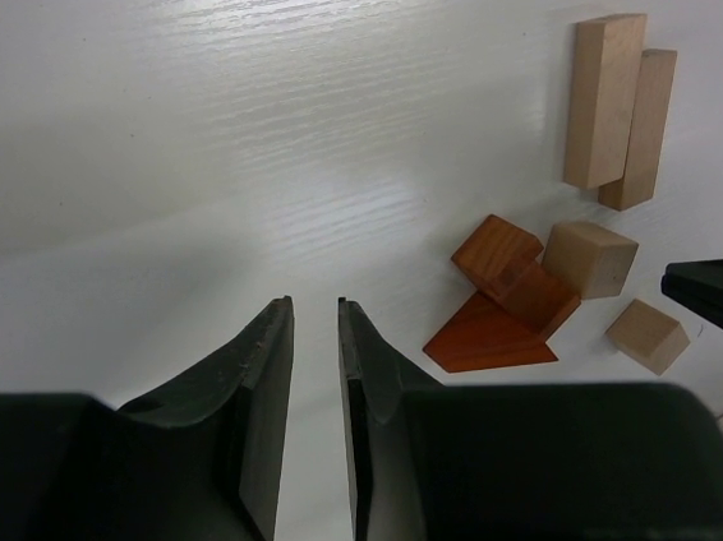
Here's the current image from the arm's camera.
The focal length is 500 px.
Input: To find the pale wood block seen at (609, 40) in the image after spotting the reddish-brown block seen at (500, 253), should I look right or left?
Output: Right
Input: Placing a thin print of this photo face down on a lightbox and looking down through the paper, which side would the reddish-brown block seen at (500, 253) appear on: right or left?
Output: Left
